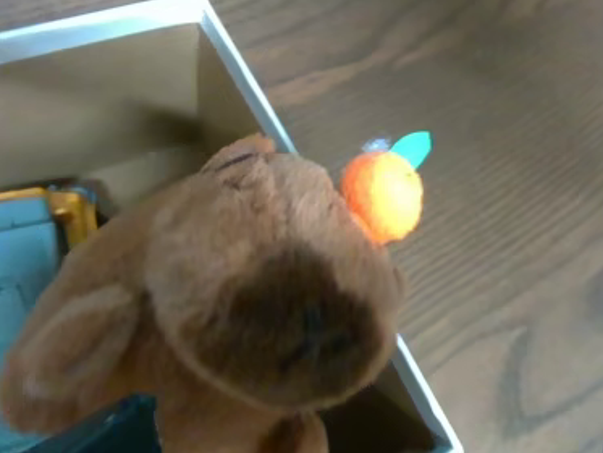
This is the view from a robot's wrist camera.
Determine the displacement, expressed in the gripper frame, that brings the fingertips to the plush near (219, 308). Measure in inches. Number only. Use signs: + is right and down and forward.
(-1.3, -0.3, +1.0)

